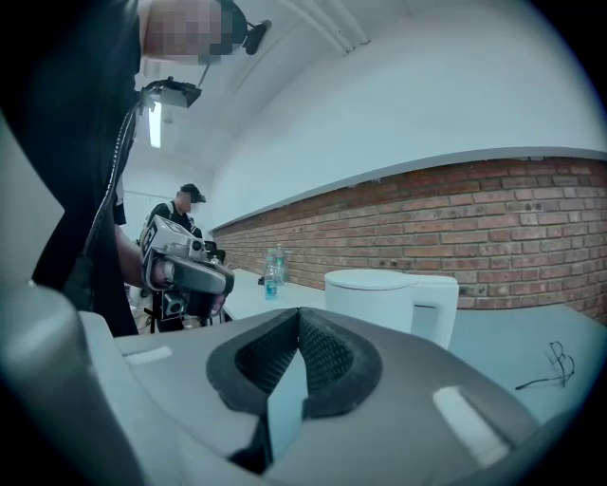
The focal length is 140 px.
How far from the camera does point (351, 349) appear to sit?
0.176 feet

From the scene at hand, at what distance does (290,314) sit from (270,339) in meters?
0.029

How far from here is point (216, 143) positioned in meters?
2.381

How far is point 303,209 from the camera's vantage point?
3.759 feet

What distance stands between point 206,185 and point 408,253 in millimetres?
4128

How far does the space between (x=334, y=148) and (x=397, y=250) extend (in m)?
0.700

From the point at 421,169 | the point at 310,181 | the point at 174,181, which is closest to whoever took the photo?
the point at 421,169

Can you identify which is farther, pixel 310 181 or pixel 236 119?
pixel 236 119

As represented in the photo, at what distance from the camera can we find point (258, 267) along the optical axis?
154.5 centimetres

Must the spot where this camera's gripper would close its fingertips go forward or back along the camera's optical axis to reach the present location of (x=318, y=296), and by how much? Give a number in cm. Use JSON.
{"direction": "forward", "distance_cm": 69.2}

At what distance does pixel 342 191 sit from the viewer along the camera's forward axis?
900 millimetres

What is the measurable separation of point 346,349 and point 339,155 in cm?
92.4

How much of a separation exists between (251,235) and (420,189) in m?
1.695

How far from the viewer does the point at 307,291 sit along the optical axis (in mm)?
904

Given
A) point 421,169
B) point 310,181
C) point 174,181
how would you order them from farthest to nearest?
point 174,181 → point 310,181 → point 421,169

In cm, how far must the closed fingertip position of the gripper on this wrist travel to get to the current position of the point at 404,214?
76.5

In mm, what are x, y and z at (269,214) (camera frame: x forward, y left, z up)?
(1476, 347, 226)

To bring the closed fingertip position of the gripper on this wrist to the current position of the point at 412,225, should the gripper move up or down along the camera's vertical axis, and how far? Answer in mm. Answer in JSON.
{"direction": "up", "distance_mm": 107}

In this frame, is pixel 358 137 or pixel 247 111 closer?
pixel 358 137

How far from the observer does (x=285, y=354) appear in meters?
0.083

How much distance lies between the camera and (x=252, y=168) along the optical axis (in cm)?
157.0

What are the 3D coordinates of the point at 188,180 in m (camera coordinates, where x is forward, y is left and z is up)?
(2.813, 2.794, 1.357)

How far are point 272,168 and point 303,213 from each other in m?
0.555

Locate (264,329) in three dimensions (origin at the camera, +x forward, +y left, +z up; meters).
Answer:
(0.072, 0.022, -0.053)

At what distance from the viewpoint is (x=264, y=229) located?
5.008 feet

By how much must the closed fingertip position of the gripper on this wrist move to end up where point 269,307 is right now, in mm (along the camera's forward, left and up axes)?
(521, 149, -282)

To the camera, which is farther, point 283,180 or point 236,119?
point 236,119
